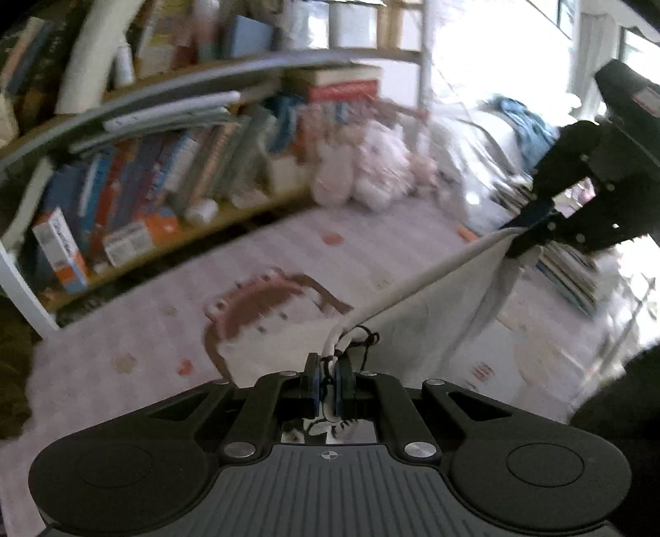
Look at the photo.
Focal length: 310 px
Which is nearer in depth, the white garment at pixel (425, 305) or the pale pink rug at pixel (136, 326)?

The white garment

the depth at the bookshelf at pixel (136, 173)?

42.6 centimeters

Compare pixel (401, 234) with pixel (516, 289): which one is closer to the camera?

Pixel (516, 289)

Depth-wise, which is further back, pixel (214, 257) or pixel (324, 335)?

Pixel (214, 257)

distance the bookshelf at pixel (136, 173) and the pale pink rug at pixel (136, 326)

25.8 centimeters

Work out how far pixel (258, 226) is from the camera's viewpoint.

55.9 centimeters

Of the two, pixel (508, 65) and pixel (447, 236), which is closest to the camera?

Pixel (447, 236)

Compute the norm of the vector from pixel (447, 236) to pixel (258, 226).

34.7 centimeters

